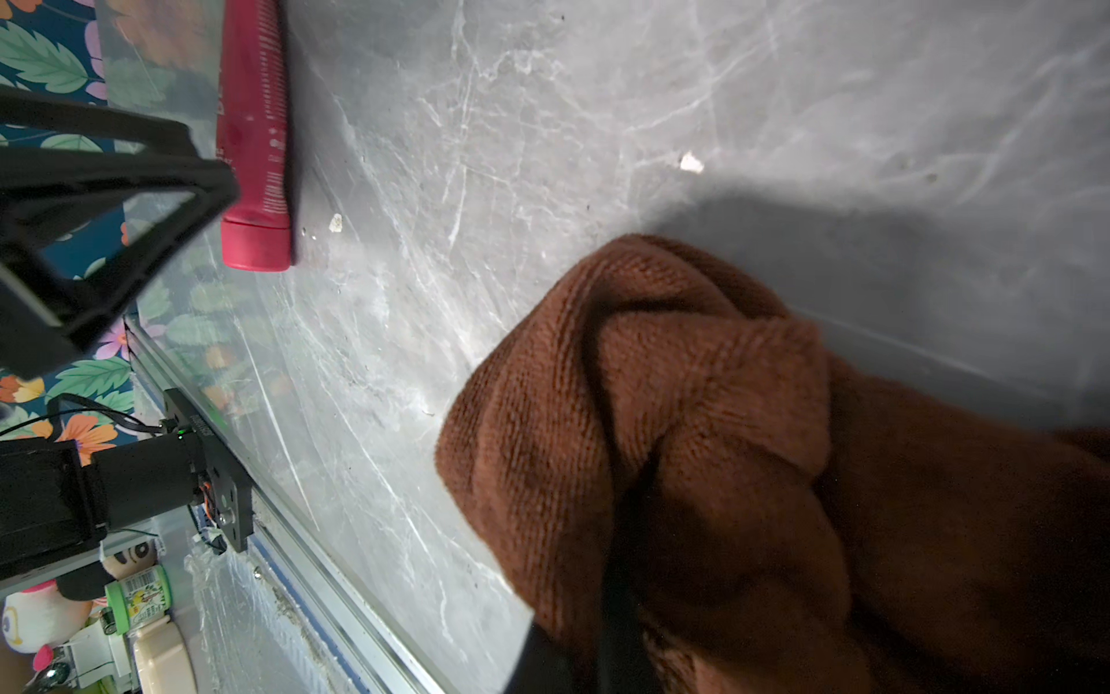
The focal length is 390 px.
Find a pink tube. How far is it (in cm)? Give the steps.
Pixel: (256, 232)
Edge pixels: (217, 137), (285, 134)
Span in pixels = sqrt((285 - 217)^2 + (137 - 134)^2) = 68 px
Real span ≈ 3.5 cm
Depth = focal length * real span / span in pixels = 390 * 3.5 / 68 = 20.1 cm
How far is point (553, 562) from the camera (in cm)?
6.6
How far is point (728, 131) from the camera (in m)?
0.090
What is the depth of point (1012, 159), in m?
0.066
